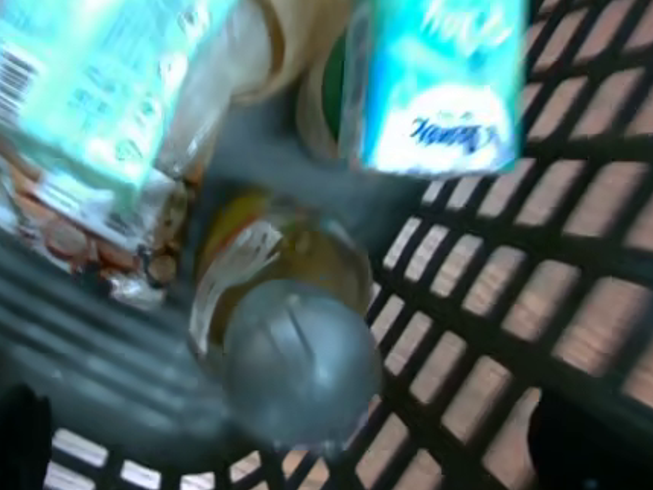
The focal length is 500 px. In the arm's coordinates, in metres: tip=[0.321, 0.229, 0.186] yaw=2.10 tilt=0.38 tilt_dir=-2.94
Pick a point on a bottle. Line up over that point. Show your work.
Bottle: pixel (286, 344)
Going straight down, the gripper lands at: (262, 395)
Offset right in the picture ≈ 0.005 m
Offset up in the picture ≈ 0.011 m
Picture right, in the arm's axes = (cos(yaw), sin(yaw)) = (cos(2.10), sin(2.10)) = (-0.505, 0.863)
Picture up, in the arm's axes = (-sin(yaw), cos(yaw)) = (-0.863, -0.505)
Move = offset right * picture right + offset up * picture up = 0.005 * (-0.505, 0.863) + 0.011 * (-0.863, -0.505) = (-0.012, -0.001) m
New position = tip + move = (0.321, 0.229) + (-0.012, -0.001) = (0.309, 0.228) m
Length of the move = sqrt((-0.012)^2 + (-0.001)^2) = 0.012 m
Lined up before the move (within 0.02 m)? 0.012 < 0.02, so yes
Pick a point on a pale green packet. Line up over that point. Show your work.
Pale green packet: pixel (87, 70)
Going straight down, the gripper lands at: (262, 395)
Offset right in the picture ≈ -0.062 m
Offset up in the picture ≈ 0.093 m
Picture right, in the arm's axes = (cos(yaw), sin(yaw)) = (cos(2.10), sin(2.10)) = (-0.505, 0.863)
Picture up, in the arm's axes = (-sin(yaw), cos(yaw)) = (-0.863, -0.505)
Move = offset right * picture right + offset up * picture up = -0.062 * (-0.505, 0.863) + 0.093 * (-0.863, -0.505) = (-0.049, -0.100) m
New position = tip + move = (0.321, 0.229) + (-0.049, -0.100) = (0.272, 0.129) m
Length of the move = sqrt((-0.049)^2 + (-0.100)^2) = 0.111 m
Lined up before the move (within 0.02 m)? 0.111 >= 0.02, so no
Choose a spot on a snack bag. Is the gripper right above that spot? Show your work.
Snack bag: pixel (75, 232)
Going straight down, the gripper lands at: (262, 395)
Offset right in the picture ≈ -0.079 m
Offset up in the picture ≈ 0.021 m
Picture right, in the arm's axes = (cos(yaw), sin(yaw)) = (cos(2.10), sin(2.10)) = (-0.505, 0.863)
Picture up, in the arm's axes = (-sin(yaw), cos(yaw)) = (-0.863, -0.505)
Move = offset right * picture right + offset up * picture up = -0.079 * (-0.505, 0.863) + 0.021 * (-0.863, -0.505) = (0.022, -0.079) m
New position = tip + move = (0.321, 0.229) + (0.022, -0.079) = (0.343, 0.150) m
Length of the move = sqrt(0.022^2 + (-0.079)^2) = 0.082 m
Lined up (within 0.02 m)? 0.082 >= 0.02, so no
